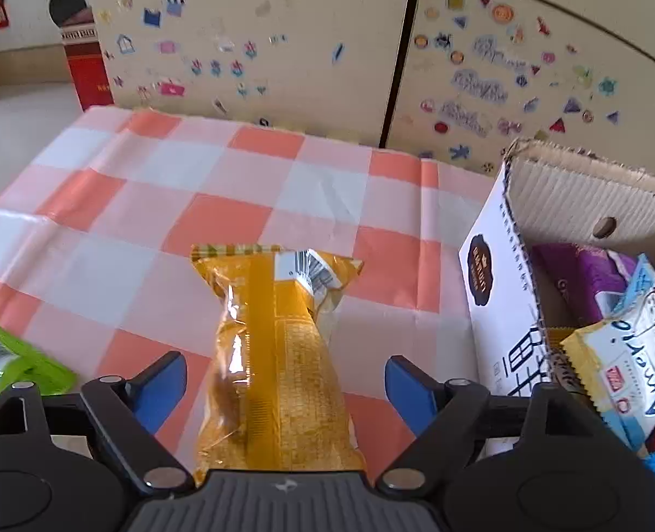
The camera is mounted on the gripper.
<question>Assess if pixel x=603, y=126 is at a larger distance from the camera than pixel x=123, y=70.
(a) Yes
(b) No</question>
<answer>b</answer>
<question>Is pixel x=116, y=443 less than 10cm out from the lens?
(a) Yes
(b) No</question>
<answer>a</answer>
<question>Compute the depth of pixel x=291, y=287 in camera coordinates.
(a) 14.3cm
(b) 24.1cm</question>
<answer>a</answer>
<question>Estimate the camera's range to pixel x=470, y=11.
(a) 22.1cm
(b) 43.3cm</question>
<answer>a</answer>
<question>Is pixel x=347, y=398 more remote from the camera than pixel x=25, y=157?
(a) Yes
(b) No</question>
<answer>b</answer>
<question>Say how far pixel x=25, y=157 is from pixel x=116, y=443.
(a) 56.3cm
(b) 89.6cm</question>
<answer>b</answer>
